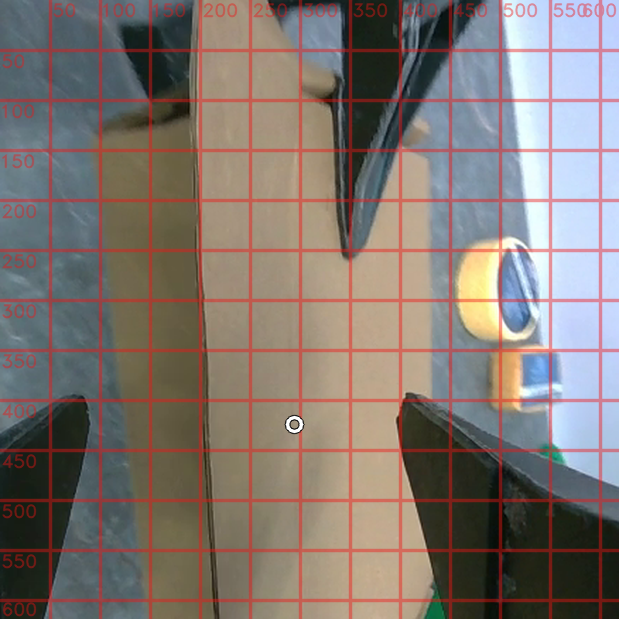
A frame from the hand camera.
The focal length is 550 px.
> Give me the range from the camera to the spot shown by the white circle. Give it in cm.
16.5 centimeters.
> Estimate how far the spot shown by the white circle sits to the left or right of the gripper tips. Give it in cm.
Right by 1.6 centimeters.
